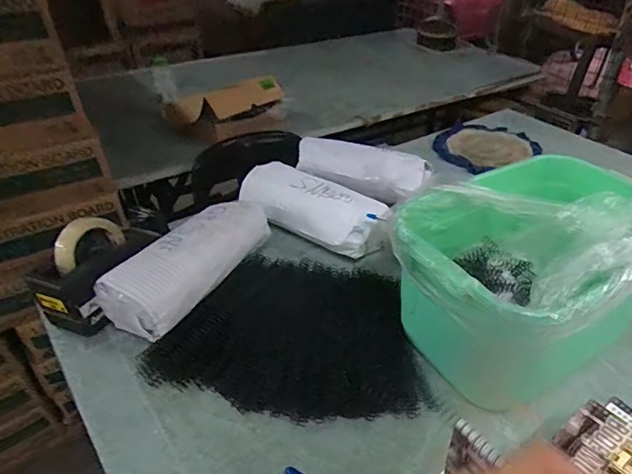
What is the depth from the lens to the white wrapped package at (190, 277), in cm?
69.8
